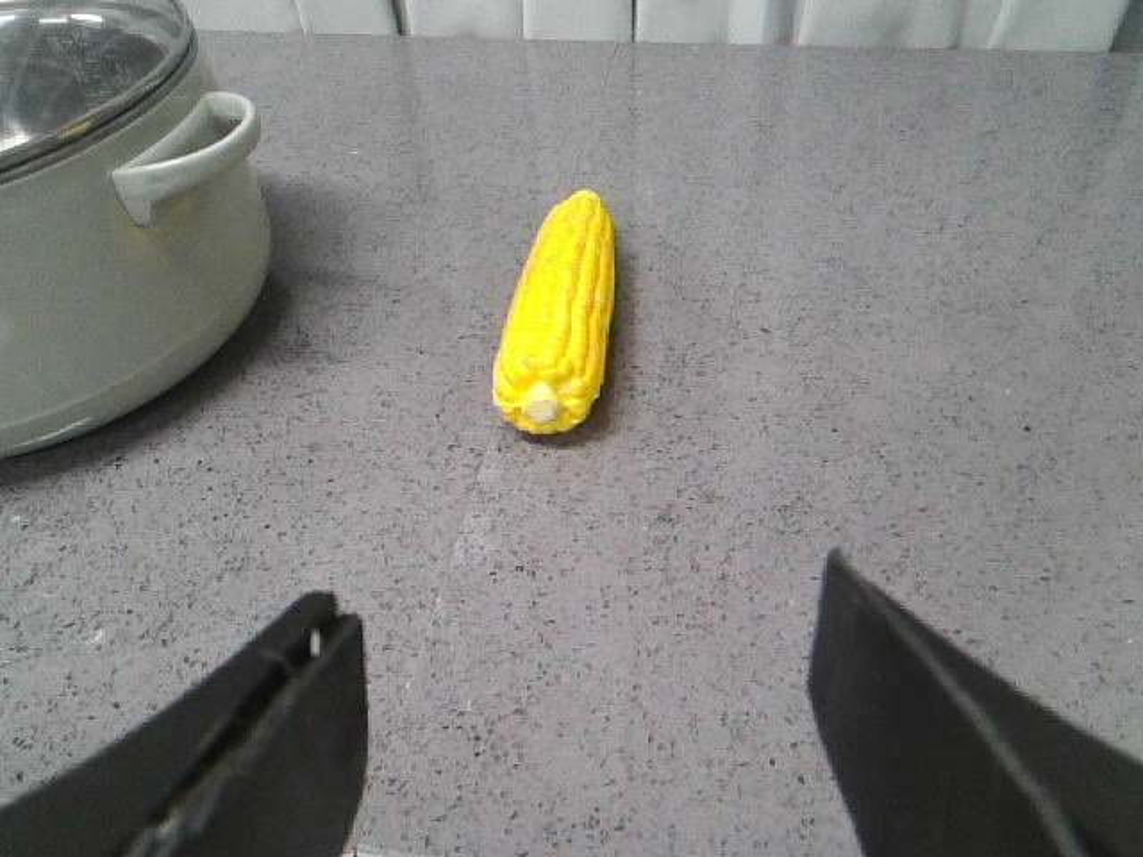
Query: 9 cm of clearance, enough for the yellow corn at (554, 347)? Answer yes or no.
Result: yes
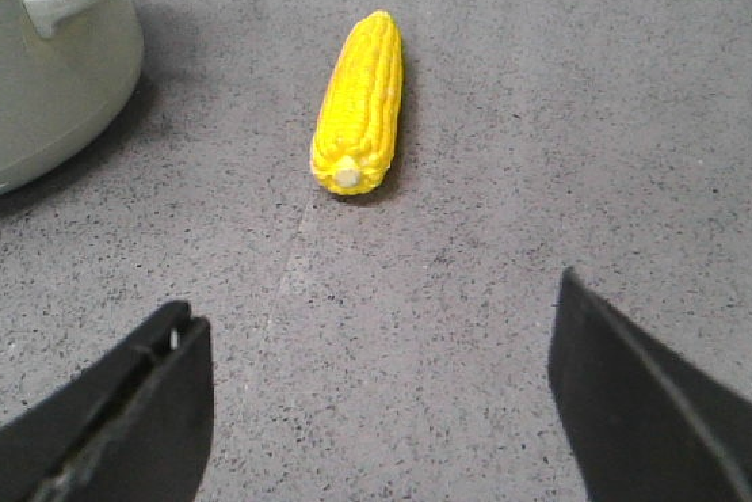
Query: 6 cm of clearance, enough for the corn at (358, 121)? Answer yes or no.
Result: yes
